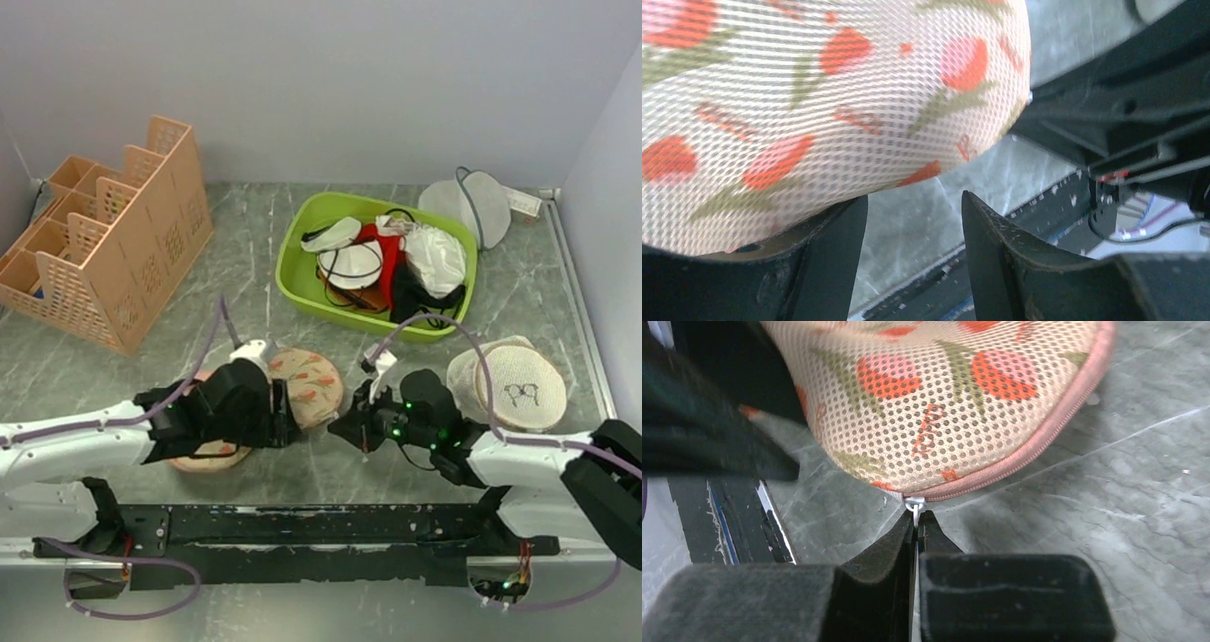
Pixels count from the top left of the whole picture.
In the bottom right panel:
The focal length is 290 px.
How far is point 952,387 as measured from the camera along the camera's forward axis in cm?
11.0

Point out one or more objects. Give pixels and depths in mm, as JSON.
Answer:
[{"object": "laundry bag", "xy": [943, 401], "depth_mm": 109}]

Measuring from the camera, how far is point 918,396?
4.42 inches

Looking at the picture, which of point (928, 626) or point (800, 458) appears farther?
point (800, 458)

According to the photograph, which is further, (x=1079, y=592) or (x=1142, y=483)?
(x=1142, y=483)

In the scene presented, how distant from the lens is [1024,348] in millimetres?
112

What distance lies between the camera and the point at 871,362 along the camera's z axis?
0.120 m

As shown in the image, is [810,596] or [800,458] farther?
[800,458]

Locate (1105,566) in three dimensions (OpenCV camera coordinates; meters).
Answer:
(0.084, 0.041, 0.139)

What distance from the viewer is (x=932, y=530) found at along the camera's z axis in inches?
4.26

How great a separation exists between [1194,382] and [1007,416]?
0.349 feet

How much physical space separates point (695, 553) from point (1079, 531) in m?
0.343

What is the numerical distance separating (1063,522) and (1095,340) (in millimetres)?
87

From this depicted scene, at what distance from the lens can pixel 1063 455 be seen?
0.515 ft

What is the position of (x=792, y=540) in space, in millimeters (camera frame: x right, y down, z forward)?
(-114, 49, 237)

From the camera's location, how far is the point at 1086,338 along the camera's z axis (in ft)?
0.353

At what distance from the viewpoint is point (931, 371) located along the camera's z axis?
114 mm

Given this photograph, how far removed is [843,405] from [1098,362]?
101 mm
